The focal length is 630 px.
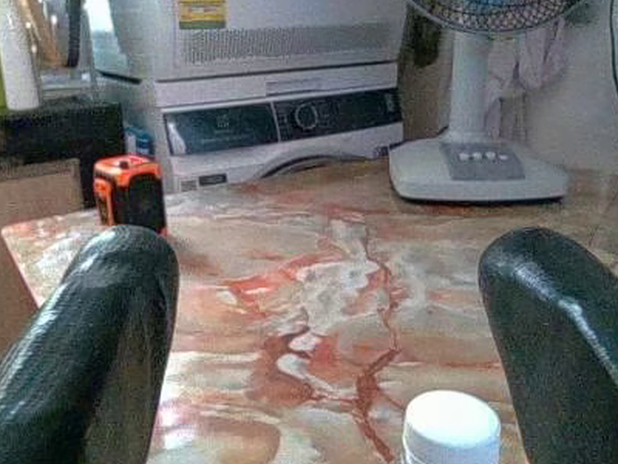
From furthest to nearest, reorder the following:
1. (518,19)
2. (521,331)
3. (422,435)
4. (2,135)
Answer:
(2,135) > (518,19) > (422,435) > (521,331)

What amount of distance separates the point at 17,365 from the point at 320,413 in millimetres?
379

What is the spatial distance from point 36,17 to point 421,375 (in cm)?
100.7

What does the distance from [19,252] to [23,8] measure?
0.589 meters

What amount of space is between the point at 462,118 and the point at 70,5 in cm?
73.3

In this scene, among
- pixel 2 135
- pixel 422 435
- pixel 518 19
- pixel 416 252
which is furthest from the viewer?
pixel 2 135

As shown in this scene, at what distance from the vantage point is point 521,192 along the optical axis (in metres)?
0.832

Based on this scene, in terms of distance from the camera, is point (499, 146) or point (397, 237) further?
point (499, 146)

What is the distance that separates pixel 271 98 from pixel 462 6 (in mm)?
484

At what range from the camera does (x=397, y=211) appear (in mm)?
832

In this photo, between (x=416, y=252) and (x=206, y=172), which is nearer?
(x=416, y=252)

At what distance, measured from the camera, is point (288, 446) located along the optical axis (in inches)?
15.50

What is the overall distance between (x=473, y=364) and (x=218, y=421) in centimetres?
19.6

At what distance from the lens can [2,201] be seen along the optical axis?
111.4 cm

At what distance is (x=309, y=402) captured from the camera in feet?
1.431

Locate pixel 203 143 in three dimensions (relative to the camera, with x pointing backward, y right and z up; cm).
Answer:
(-115.9, -19.9, 16.7)

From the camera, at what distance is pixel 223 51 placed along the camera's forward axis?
1160mm

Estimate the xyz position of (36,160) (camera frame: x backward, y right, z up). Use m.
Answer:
(-1.124, -0.501, 0.132)

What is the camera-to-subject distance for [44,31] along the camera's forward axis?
1127 millimetres

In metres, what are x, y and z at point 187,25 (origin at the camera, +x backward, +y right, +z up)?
(-1.098, -0.217, 0.368)

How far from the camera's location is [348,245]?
0.715 m

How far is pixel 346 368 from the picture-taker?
0.474 meters

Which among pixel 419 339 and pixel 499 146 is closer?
pixel 419 339
